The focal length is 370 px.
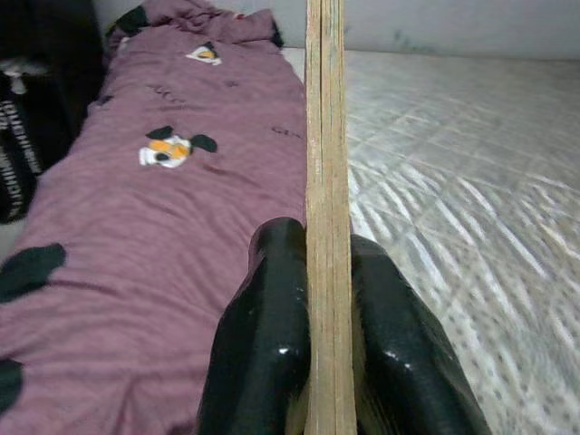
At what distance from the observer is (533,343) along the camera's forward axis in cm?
40.9

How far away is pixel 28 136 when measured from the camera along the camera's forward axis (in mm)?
992

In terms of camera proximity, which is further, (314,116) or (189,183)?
(189,183)

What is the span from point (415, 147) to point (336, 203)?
0.742 meters

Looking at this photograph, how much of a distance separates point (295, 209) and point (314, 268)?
446mm

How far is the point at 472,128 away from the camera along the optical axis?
85.9 centimetres

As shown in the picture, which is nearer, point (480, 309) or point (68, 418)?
point (68, 418)

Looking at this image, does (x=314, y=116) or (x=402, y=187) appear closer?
(x=314, y=116)

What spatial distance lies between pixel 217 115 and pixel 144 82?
0.727 ft

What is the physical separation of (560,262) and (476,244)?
11.5 centimetres

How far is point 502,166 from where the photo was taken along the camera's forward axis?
72.8 cm

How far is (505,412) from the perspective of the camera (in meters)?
0.346

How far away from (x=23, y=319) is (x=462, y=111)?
3.205ft

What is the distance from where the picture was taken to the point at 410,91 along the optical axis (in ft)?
3.382

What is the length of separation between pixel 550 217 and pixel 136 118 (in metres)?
0.761

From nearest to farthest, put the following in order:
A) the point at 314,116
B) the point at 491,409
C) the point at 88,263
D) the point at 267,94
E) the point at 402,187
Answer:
the point at 314,116, the point at 491,409, the point at 88,263, the point at 402,187, the point at 267,94

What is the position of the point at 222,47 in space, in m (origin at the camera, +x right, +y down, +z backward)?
(-0.199, -0.479, -1.038)

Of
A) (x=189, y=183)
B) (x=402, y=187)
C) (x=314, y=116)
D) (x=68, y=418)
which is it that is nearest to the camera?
(x=314, y=116)

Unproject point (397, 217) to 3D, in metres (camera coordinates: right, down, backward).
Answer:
(0.162, 0.000, -0.573)

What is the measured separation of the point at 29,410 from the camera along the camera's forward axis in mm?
287

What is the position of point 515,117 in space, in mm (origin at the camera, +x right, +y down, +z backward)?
(569, -255, -939)

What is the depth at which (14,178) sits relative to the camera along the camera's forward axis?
3.308 ft

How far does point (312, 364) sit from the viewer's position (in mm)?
65
